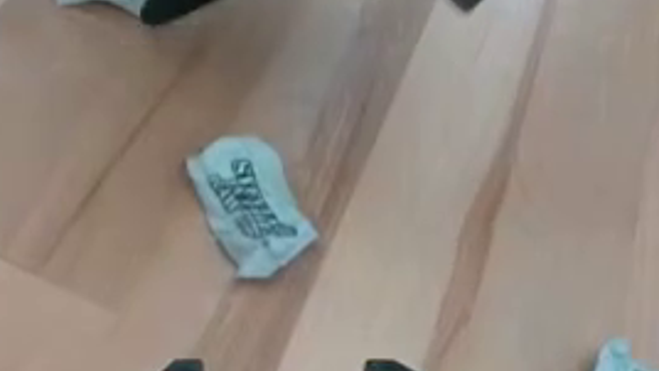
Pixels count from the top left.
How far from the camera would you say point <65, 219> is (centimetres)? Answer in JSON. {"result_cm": 22.4}
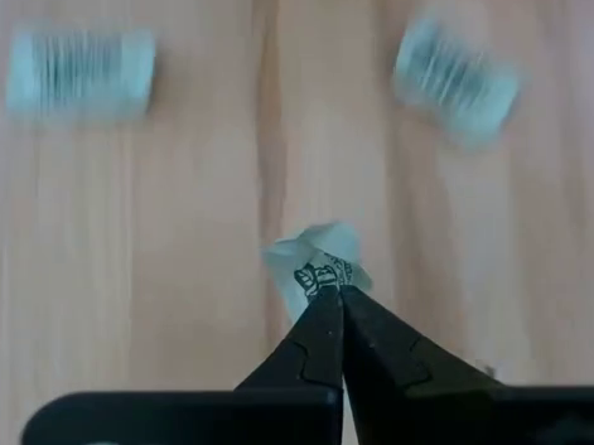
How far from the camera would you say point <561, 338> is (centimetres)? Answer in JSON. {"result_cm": 14.8}
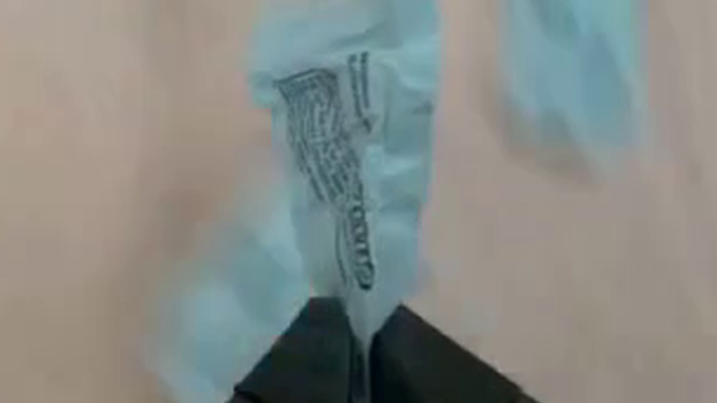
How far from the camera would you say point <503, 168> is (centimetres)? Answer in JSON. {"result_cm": 16.2}
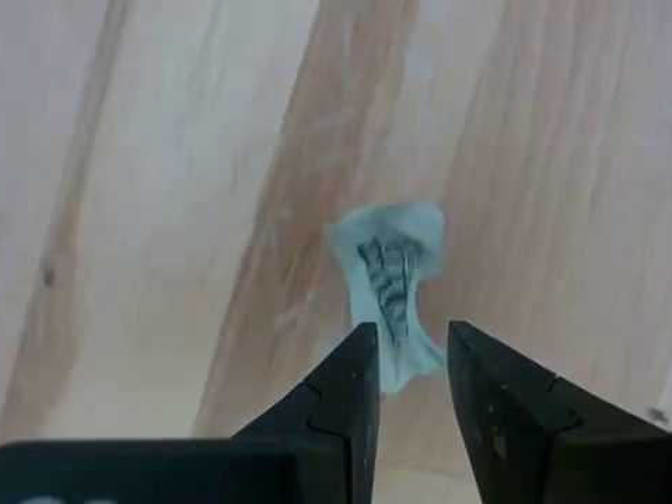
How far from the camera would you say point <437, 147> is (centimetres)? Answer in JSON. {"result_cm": 13.3}
